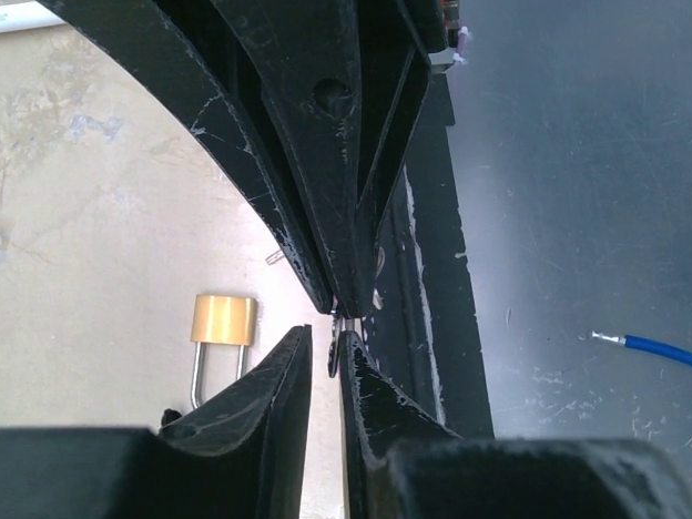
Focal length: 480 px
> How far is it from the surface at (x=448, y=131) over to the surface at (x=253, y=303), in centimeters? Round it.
28 centimeters
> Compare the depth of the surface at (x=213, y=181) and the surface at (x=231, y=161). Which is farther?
the surface at (x=213, y=181)
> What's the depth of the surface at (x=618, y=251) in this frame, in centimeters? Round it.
48 centimeters
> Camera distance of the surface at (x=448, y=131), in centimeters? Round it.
51 centimeters
